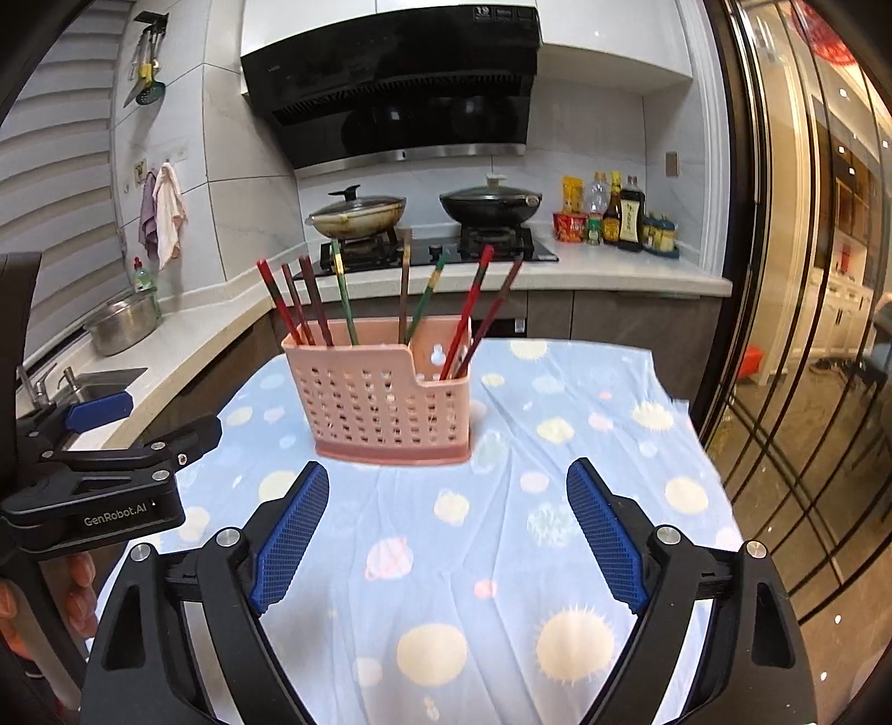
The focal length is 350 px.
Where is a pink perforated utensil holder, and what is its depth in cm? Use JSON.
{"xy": [373, 399], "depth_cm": 33.2}
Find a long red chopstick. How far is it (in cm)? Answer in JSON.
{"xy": [488, 250], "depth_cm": 32.2}
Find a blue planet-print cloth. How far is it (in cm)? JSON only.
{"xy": [450, 595], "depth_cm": 23.8}
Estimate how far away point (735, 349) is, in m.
0.784
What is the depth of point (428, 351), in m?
0.365
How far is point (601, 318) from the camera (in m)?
0.836
